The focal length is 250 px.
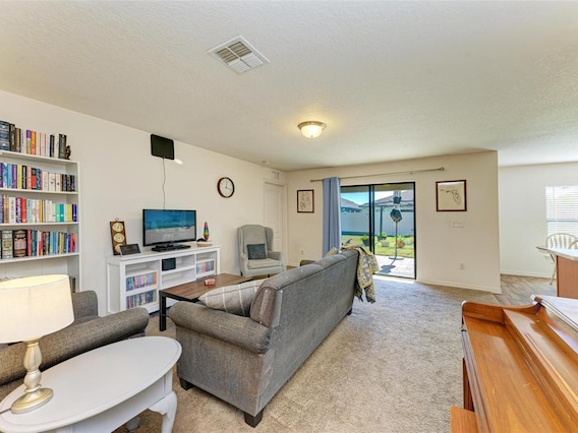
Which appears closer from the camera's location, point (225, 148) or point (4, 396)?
point (4, 396)

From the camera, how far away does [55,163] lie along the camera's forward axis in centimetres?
254

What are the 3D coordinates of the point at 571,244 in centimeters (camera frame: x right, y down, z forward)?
(469, 46, 396)

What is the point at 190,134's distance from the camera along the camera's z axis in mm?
3389

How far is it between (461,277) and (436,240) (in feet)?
2.39

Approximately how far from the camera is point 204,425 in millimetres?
1499

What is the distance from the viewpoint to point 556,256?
293cm

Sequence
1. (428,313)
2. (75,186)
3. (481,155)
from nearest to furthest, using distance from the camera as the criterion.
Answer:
(75,186) → (428,313) → (481,155)

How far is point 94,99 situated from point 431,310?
440 centimetres

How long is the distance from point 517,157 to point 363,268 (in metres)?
3.73

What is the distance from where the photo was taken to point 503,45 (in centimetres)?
150

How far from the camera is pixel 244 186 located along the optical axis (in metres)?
4.92

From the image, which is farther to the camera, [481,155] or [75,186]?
[481,155]

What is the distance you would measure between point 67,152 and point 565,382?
3587mm

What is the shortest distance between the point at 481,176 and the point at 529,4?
11.1 feet

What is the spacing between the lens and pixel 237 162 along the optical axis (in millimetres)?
4748

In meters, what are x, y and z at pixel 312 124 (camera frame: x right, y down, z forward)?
(0.27, -1.02, 2.74)

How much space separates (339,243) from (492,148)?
9.86ft

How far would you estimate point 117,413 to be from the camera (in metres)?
1.06

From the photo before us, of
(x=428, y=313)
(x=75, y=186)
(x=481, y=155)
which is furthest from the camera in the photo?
(x=481, y=155)

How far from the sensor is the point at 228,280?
121 inches

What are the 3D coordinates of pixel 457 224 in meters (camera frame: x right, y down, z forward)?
(2.90, 0.13, 4.17)
